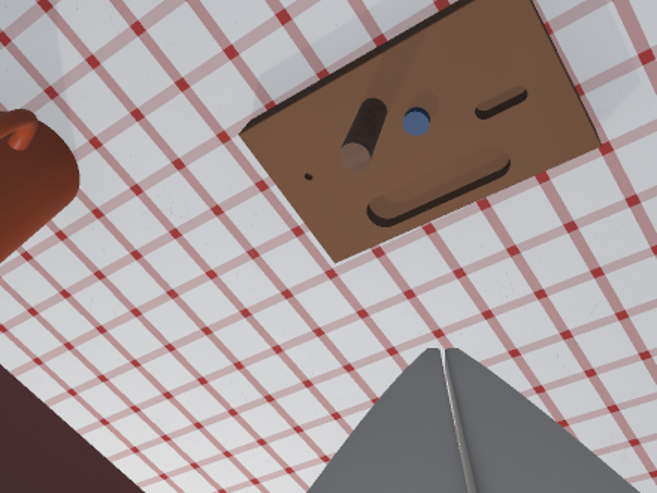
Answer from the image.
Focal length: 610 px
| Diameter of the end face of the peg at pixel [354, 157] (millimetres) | 14 |
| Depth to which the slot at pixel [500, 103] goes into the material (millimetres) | 12 |
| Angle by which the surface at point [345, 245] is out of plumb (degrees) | 90 |
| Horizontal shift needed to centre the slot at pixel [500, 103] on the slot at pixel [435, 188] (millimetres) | 59 |
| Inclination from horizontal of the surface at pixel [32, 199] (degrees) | 90 |
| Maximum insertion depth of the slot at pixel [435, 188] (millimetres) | 9 |
